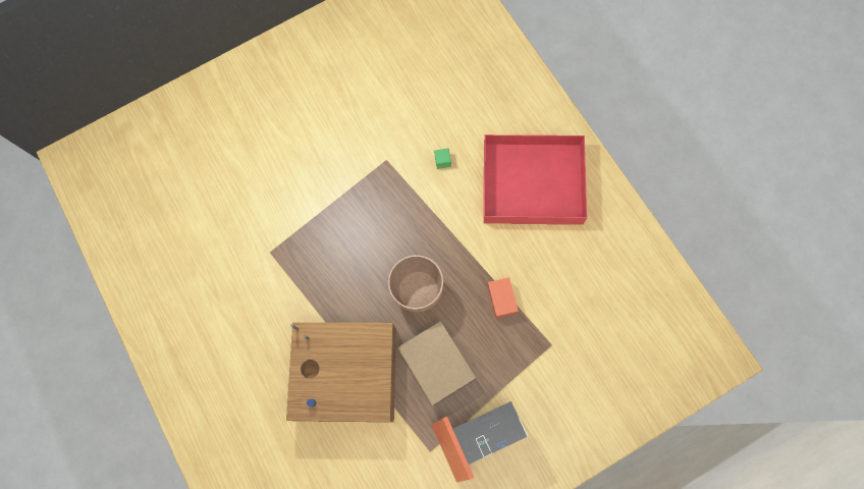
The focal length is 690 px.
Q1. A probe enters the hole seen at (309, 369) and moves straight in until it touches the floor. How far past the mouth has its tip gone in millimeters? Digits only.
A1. 29

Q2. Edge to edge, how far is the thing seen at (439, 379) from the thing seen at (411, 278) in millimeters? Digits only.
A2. 27

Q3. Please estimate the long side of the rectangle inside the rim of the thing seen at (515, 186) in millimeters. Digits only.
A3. 174

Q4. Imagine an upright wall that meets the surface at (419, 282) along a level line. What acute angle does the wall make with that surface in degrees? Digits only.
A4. 90

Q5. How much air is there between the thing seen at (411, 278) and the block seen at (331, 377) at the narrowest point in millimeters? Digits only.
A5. 30

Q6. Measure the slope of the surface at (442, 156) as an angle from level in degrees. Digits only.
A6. 1

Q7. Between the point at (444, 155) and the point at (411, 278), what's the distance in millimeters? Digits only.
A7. 230

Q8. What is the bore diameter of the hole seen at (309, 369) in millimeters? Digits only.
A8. 30

